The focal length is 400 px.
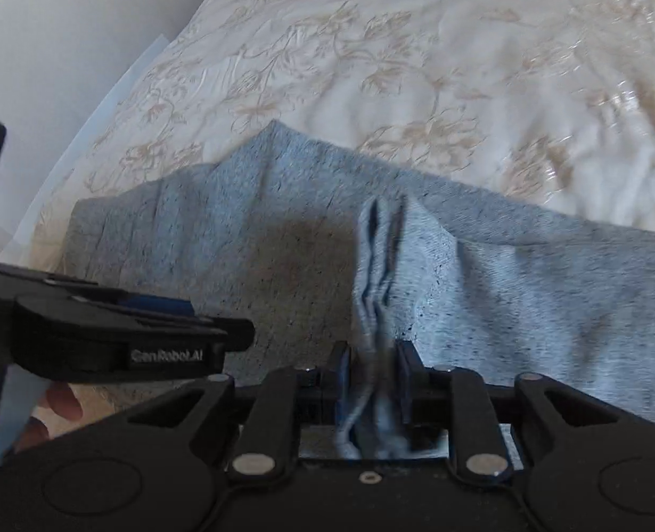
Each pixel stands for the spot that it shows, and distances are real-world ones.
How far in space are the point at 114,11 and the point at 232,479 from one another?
5.114ft

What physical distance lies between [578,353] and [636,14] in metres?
0.349

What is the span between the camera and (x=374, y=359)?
14.9 centimetres

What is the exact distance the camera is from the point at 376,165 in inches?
10.43

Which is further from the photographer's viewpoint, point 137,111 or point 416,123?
point 137,111

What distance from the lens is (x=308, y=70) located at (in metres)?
0.369

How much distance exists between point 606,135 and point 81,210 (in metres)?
0.556

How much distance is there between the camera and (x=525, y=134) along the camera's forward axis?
0.232m

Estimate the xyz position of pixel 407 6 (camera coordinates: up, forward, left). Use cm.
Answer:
(28.8, 36.2, -8.1)

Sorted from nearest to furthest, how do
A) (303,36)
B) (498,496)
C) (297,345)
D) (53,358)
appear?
(498,496) < (53,358) < (297,345) < (303,36)

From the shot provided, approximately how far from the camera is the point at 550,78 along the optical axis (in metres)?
0.244

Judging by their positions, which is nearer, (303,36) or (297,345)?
(297,345)

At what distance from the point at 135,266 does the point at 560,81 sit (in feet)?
1.289

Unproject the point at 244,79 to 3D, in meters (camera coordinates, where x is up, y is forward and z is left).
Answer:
(0.213, 0.413, 0.100)

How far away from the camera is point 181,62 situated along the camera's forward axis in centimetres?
53.4

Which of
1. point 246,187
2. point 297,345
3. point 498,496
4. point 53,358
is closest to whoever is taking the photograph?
point 498,496

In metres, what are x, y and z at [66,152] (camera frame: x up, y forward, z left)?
(0.364, 1.057, 0.868)

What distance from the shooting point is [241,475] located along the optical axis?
5.6 cm

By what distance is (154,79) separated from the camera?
1.807 ft

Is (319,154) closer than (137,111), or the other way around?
(319,154)

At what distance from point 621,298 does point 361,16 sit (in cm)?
39.5

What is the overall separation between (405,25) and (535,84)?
167mm

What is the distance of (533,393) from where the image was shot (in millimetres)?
77
